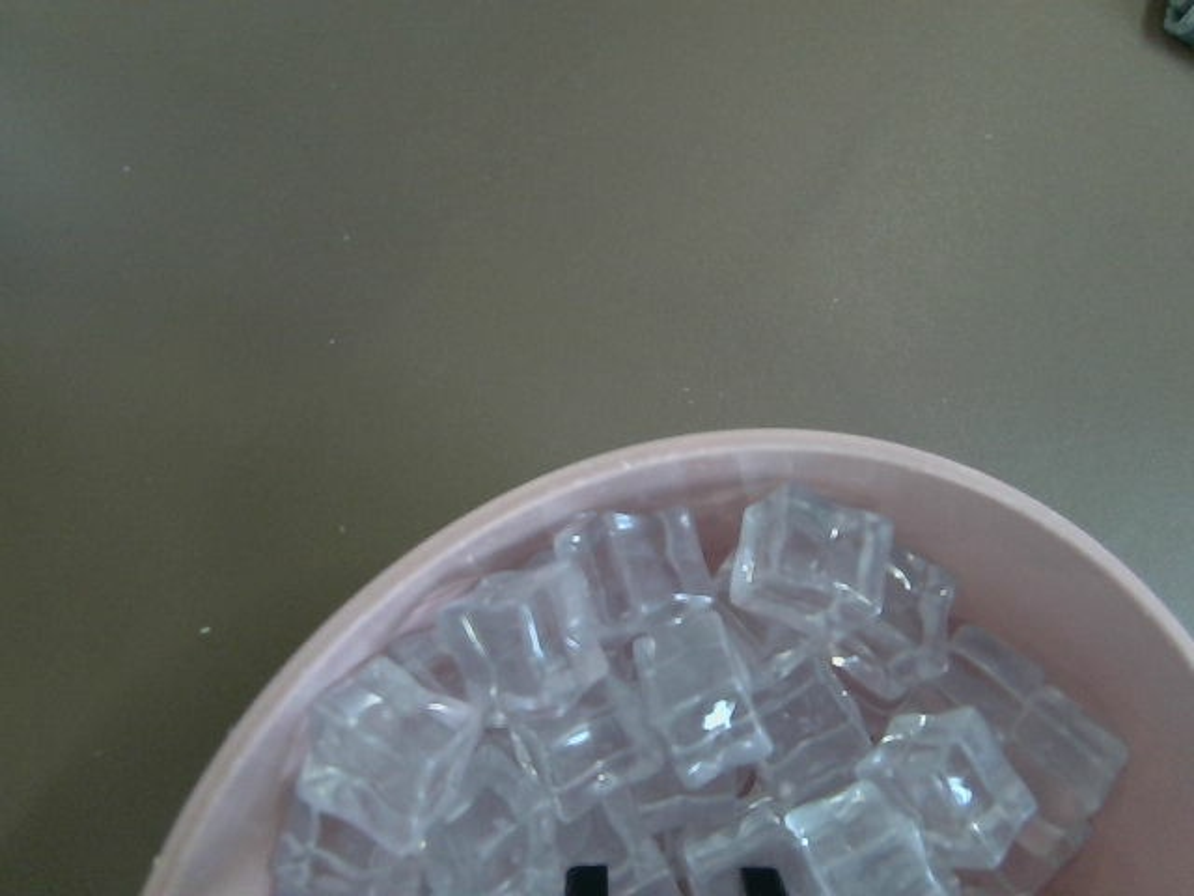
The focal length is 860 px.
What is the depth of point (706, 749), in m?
0.174
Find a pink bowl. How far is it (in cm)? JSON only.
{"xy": [1038, 579], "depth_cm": 16.4}
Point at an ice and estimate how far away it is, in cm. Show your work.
Location: (943, 770)
Endpoints: (893, 720), (1012, 839)
Size in the image = sqrt((1012 - 893)^2 + (839 - 720)^2) = 168 px
Physical size ≈ 3.3 cm
Distance from the camera = focal length * physical size / size in the image = 860 * 3.3 / 168 = 16.9 cm
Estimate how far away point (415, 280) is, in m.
0.231
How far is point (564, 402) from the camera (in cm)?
23.7
